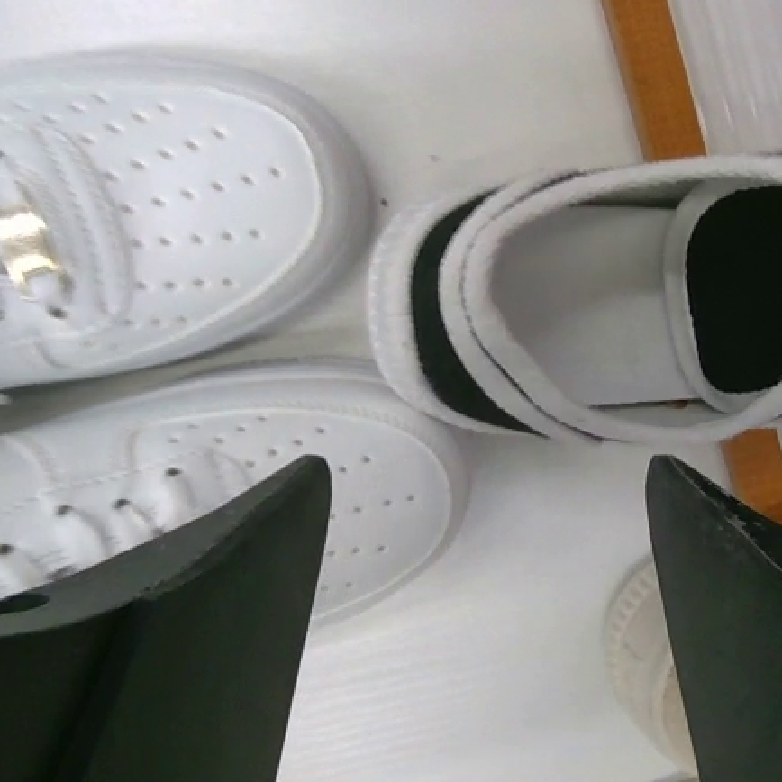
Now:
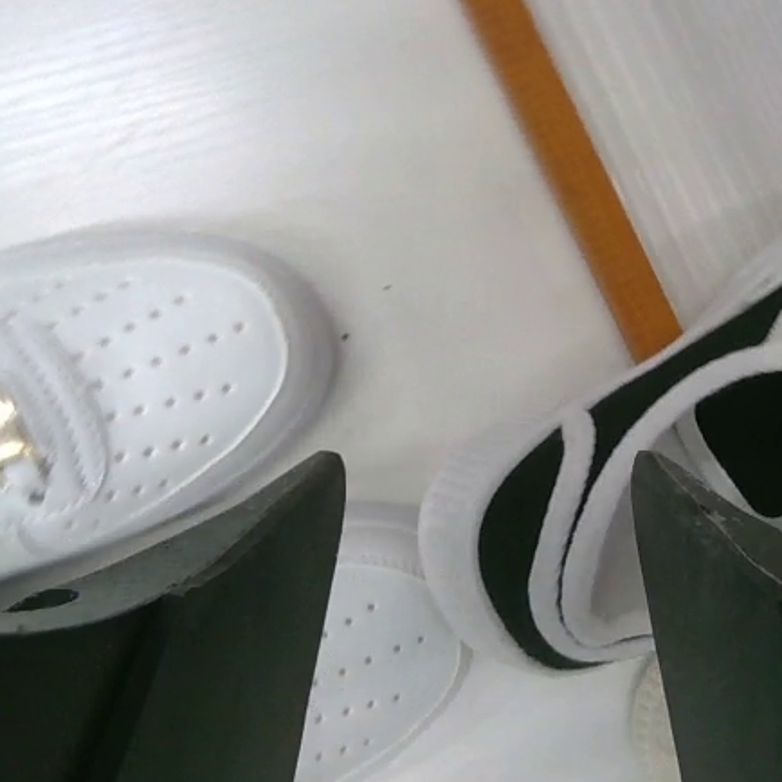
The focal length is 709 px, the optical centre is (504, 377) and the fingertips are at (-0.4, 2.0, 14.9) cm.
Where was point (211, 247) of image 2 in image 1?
[257, 85]
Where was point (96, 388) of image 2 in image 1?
[125, 212]
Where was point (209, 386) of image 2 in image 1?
[240, 229]
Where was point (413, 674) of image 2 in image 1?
[401, 530]
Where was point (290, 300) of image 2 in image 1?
[332, 152]
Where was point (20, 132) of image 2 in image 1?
out of view
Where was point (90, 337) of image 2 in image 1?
[124, 159]
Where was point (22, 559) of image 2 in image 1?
[43, 371]
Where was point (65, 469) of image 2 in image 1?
[88, 290]
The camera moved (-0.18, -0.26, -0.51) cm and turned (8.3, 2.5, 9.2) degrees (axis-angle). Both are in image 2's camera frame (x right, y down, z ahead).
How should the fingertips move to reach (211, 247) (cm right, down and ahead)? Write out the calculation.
In image 1: (257, 85)
Lens distortion: small, but the point shifts too little to triangulate reliably
Depth ≈ 21.5 cm
Right of the camera = (x - centre x) * depth / focal length = (211 - 504) * 21.5 / 709 = -8.9 cm
Down from the camera = (y - centre y) * depth / focal length = (247 - 377) * 21.5 / 709 = -3.9 cm
Offset = (right, down, depth) - fingertips = (-8.9, -3.9, 21.5) - (-0.4, 2.0, 14.9) = (-8.5, -5.9, 6.6) cm
Would the fingertips close on that exact spot? no
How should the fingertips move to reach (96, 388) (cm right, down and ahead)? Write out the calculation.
In image 1: (125, 212)
Lens distortion: small
Without the rotation = (125, 212) rotated by (-8.3, -2.5, -9.2) degrees = (77, 379)
Shift in x = 77 - 96 = -19 px
Pixels from centre = 77 - 504 = -427 px
Depth = (focal length * move right - pixels from centre * move ahead) / shift = (709 * (-0.18) - (-427) * (-0.51)) / (-19) = (-127.62 - 217.77) / (-19) = -345.39 / (-19) = 18.2 cm
Right of the camera = (x - centre x) * depth / focal length = (96 - 504) * 18.2 / 709 = -10.5 cm
Down from the camera = (y - centre y) * depth / focal length = (388 - 377) * 18.2 / 709 = 0.3 cm
Offset = (right, down, depth) - fingertips = (-10.5, 0.3, 18.2) - (-0.4, 2.0, 14.9) = (-10.1, -1.7, 3.3) cm
Would the fingertips close on that exact spot? no
